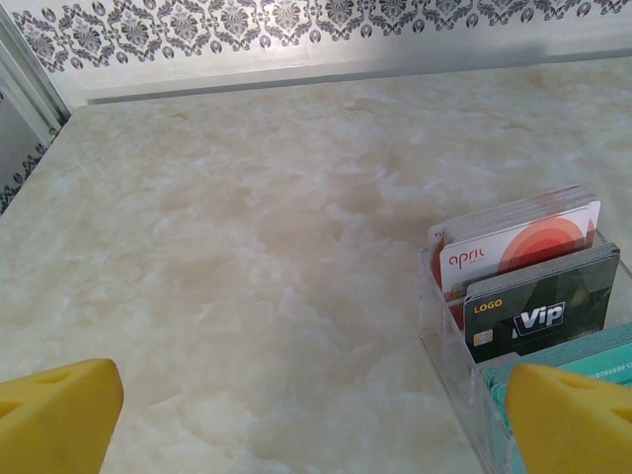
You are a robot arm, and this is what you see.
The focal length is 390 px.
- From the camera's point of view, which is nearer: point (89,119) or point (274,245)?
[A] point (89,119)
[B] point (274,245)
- B
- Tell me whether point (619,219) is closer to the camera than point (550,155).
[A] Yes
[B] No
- A
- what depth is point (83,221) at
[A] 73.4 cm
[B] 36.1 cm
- B
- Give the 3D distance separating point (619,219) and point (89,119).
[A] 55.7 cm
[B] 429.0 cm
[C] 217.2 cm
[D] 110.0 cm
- A
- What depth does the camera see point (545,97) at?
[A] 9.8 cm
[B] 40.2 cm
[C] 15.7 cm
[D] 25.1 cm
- B
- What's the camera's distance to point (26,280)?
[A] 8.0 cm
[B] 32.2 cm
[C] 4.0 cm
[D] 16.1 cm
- B
